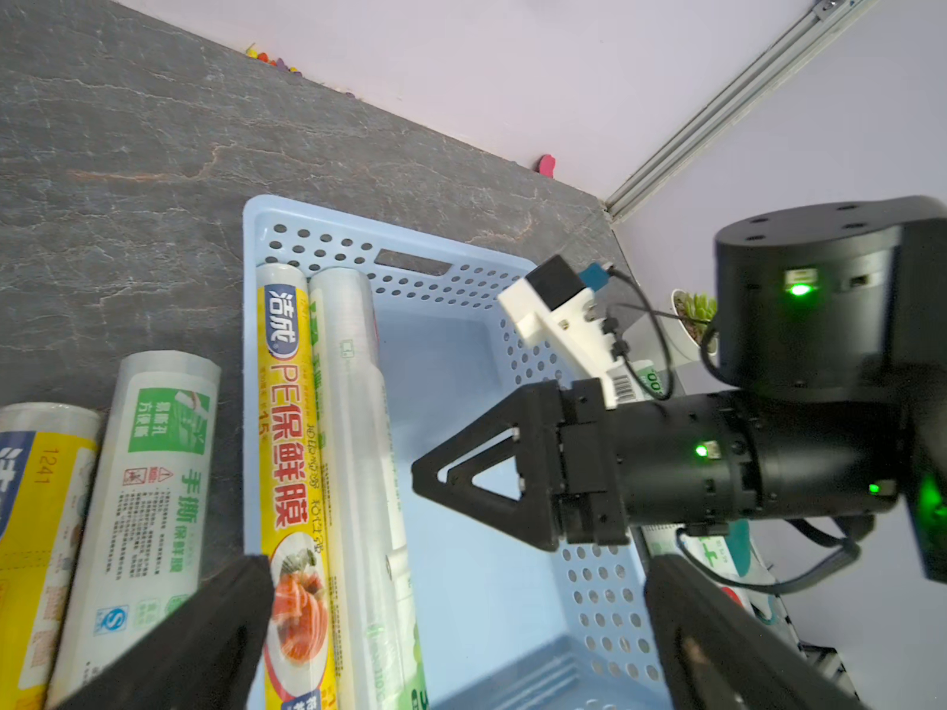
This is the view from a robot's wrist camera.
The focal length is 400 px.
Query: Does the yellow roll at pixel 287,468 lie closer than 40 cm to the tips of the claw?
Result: yes
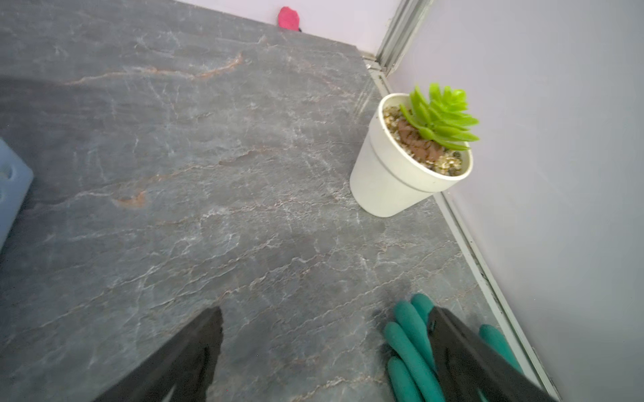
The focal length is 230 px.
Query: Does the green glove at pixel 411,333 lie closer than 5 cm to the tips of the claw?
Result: no
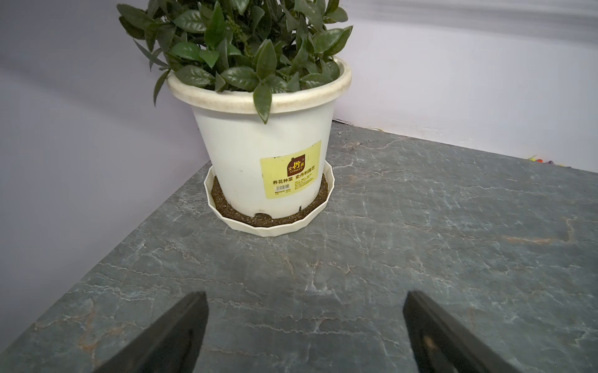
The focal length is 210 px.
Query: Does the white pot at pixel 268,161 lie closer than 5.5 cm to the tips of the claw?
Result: no
